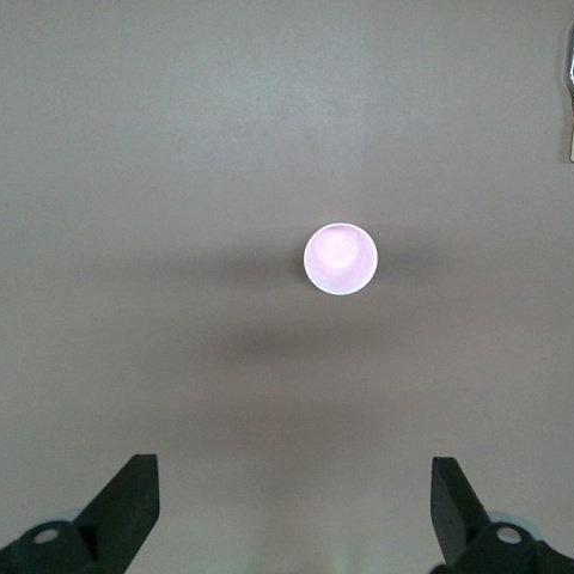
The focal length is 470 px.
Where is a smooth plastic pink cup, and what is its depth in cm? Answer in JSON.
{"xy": [340, 254], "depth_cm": 56.0}
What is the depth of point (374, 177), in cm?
54.6
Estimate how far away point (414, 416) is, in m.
0.63
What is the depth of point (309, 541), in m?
0.68
